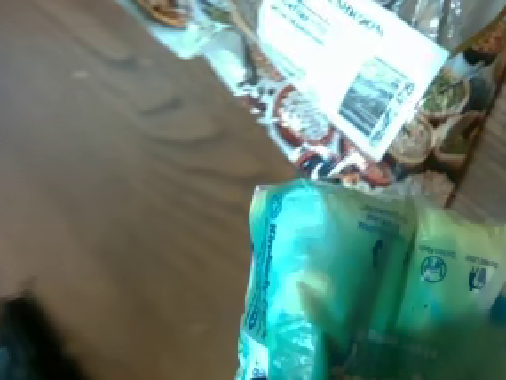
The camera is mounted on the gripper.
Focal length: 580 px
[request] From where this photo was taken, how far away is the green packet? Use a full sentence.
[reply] Seen from the camera, the green packet lies at a depth of 9.4 centimetres.
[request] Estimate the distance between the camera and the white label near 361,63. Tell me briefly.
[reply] The white label near 361,63 sits 14.8 centimetres from the camera.
